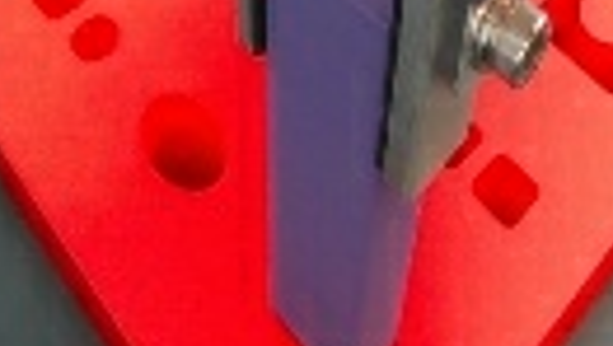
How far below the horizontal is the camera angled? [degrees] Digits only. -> 52
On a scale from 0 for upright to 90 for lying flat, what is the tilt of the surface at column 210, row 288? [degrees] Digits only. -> 90
